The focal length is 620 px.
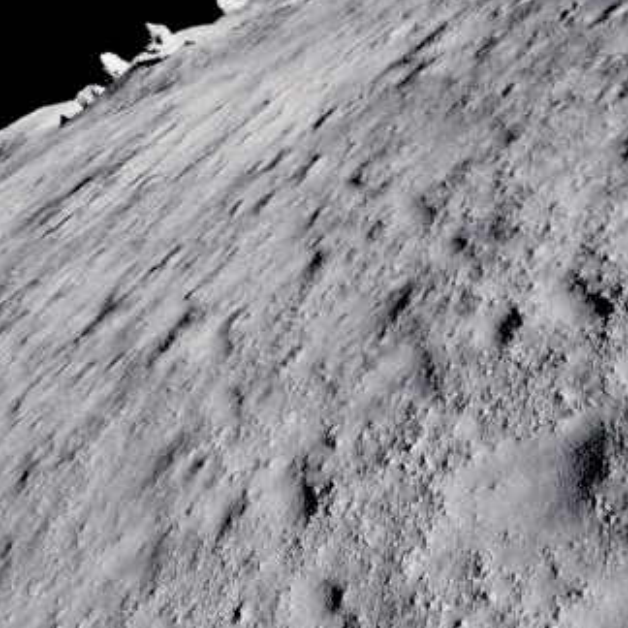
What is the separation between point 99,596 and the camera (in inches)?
287

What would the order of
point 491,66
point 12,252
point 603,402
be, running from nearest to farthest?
1. point 603,402
2. point 491,66
3. point 12,252

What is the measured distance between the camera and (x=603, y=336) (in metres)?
6.89

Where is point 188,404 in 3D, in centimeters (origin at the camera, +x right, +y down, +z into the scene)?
(-196, 148, 977)

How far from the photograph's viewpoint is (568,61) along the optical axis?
12998mm

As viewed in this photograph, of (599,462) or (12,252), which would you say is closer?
(599,462)

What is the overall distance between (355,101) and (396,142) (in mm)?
4012

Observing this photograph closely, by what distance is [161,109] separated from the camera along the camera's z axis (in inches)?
1289

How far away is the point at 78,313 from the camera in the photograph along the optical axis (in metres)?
15.0

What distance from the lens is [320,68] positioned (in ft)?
73.1

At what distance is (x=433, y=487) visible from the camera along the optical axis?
629 centimetres

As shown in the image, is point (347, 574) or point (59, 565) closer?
point (347, 574)

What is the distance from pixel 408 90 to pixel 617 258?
9679 mm

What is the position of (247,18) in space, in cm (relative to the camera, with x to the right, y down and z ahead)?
(-774, -3424, 8222)

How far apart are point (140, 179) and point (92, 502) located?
49.9 ft

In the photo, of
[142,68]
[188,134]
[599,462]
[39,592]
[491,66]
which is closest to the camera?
[599,462]

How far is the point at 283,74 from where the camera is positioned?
2449 centimetres

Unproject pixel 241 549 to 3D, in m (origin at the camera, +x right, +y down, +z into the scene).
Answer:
(-0.84, 2.74, 6.84)

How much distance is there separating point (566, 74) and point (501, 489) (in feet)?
31.3

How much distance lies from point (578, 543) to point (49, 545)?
716 centimetres

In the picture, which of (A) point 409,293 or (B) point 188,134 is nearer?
(A) point 409,293

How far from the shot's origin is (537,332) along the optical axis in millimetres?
7427

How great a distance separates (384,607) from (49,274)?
52.1ft
